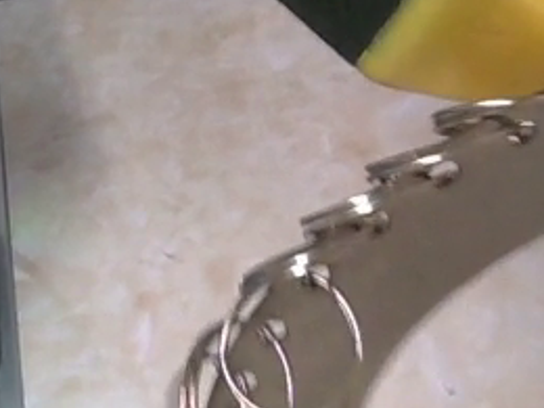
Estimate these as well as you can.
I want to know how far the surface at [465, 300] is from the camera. 38.4 cm.
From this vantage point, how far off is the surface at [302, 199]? 44.8 cm.
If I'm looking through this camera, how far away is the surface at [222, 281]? 41.6 cm.
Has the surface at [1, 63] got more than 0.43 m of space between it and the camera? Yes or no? Yes.
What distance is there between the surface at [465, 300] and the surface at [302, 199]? 10.9 cm.
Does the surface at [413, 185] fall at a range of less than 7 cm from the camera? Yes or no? No.
